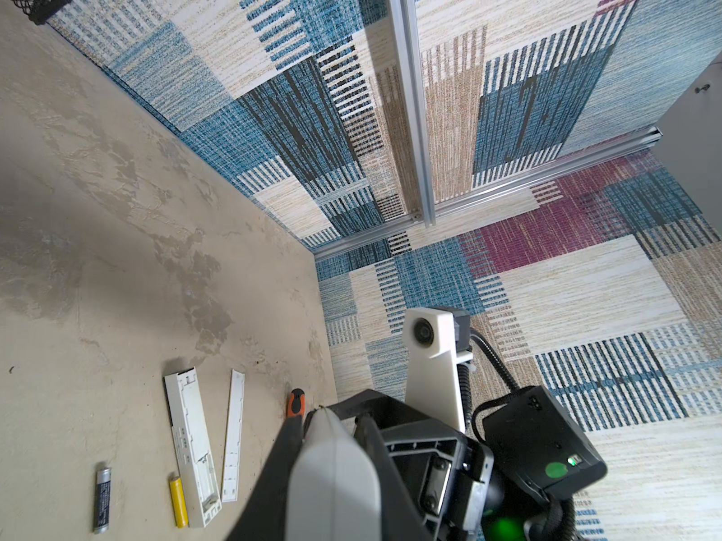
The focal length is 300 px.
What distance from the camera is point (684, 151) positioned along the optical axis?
0.785m

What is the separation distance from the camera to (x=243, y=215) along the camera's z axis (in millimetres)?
601

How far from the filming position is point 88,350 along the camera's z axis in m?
0.257

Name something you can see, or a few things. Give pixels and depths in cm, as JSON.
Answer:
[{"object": "dark battery", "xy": [102, 501], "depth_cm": 23.4}, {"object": "yellow battery", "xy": [178, 501], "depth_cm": 30.0}]

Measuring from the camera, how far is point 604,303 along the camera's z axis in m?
0.776

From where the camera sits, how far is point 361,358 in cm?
89.0

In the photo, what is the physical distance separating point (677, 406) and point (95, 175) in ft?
3.512

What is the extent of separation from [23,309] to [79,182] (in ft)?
0.450

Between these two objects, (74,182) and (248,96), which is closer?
(74,182)

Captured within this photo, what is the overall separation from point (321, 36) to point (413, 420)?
474mm

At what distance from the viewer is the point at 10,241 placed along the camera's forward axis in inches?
8.52

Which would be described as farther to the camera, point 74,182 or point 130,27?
point 130,27

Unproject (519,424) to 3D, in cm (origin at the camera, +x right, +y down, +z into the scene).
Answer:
(12.3, 11.4, 25.8)

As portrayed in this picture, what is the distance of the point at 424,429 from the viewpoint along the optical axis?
199 millimetres

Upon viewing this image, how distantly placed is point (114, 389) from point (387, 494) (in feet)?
1.066

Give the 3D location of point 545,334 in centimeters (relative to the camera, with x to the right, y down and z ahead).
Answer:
(43.8, 14.3, 78.9)

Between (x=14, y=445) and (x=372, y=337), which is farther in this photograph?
(x=372, y=337)

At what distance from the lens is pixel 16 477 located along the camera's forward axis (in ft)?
0.628
